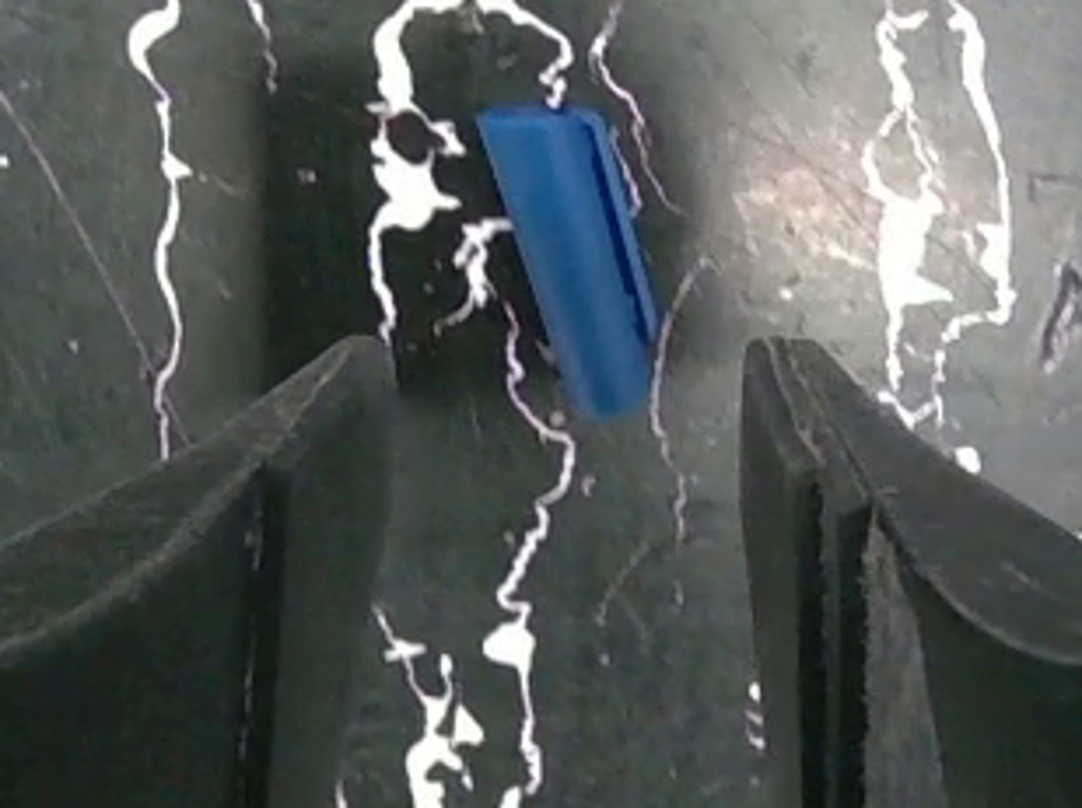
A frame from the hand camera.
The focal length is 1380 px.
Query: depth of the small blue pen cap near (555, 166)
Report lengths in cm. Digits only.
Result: 16.3
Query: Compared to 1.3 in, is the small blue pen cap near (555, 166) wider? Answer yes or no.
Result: No.
